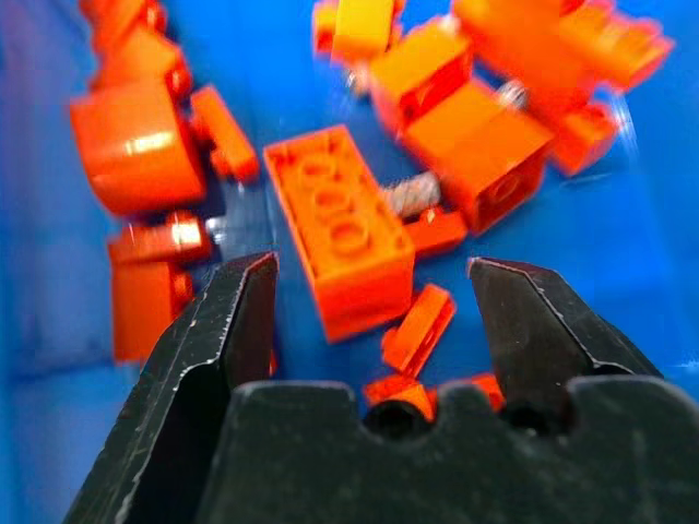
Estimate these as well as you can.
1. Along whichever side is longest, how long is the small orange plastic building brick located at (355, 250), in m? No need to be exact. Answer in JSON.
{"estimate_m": 0.07}
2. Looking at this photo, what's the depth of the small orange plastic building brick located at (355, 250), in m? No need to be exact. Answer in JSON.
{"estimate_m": 0.12}
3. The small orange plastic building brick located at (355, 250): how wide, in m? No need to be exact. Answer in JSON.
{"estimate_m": 0.03}
